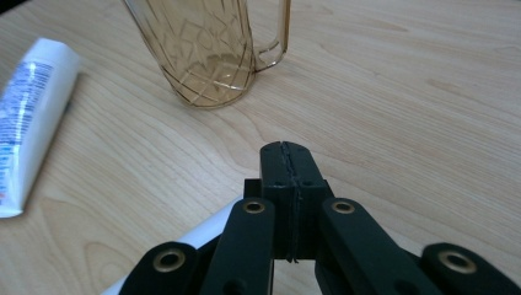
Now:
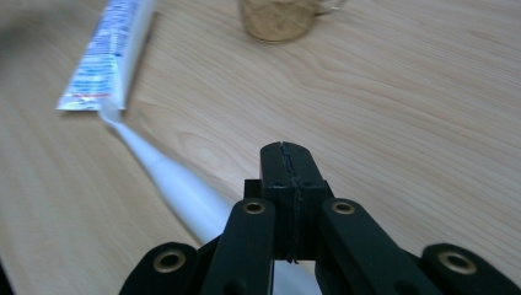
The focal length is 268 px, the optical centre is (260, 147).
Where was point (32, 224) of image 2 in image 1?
out of view
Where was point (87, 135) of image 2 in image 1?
out of view
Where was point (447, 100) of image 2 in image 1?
[407, 177]
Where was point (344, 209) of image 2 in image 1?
on the gripper
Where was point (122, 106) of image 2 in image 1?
[17, 209]
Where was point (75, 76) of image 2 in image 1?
out of view
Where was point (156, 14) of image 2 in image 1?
[81, 75]
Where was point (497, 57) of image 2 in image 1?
[460, 113]
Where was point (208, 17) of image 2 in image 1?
[138, 77]
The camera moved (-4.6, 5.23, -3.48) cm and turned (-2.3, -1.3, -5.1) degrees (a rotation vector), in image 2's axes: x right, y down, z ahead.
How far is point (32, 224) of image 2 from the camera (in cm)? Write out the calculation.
Match in image 1: out of view, so can't triangulate
Depth ≈ 17.2 cm
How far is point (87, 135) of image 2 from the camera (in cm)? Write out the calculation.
Match in image 1: out of view, so can't triangulate
Depth ≈ 20.9 cm
